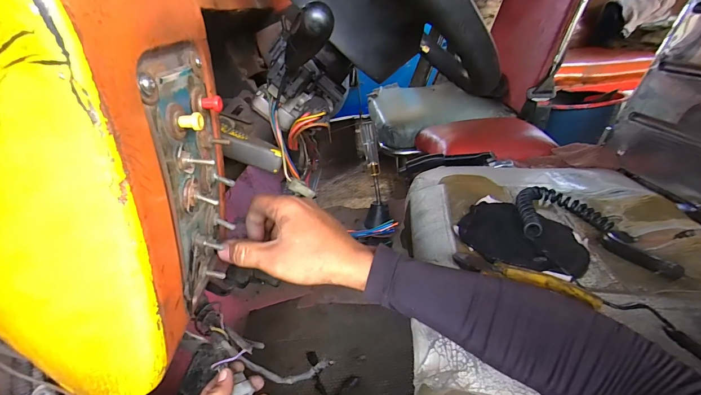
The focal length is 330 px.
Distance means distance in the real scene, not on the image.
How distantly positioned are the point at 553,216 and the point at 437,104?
0.916 metres

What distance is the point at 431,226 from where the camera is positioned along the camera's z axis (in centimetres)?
53.4

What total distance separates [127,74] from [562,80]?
142.0cm

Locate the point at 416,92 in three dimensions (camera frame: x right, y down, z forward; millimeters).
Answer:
(296, -471, 1500)

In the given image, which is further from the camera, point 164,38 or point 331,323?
point 331,323

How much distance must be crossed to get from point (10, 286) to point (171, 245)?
0.305 feet

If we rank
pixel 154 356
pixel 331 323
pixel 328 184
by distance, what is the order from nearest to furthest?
pixel 154 356 → pixel 331 323 → pixel 328 184

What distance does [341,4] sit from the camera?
0.311 meters

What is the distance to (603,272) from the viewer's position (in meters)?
0.405

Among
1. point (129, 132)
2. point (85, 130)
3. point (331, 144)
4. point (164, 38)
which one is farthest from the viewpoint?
point (331, 144)

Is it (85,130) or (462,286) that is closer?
(85,130)

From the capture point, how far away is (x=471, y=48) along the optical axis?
0.271m

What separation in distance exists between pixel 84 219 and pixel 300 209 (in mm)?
160

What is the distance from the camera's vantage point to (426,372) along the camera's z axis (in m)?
0.359

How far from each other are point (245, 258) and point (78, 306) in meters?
0.118

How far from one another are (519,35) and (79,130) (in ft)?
4.345

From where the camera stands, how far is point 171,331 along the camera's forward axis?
25.8cm

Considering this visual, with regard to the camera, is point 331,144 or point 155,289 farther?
point 331,144

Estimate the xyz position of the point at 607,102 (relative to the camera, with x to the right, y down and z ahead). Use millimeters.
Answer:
(797, -294, 1031)

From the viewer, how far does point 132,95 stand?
0.187 metres

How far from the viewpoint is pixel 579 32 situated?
1.539 meters

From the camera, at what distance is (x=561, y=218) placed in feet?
1.740

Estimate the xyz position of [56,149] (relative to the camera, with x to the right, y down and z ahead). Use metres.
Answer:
(-0.150, -0.024, 0.170)
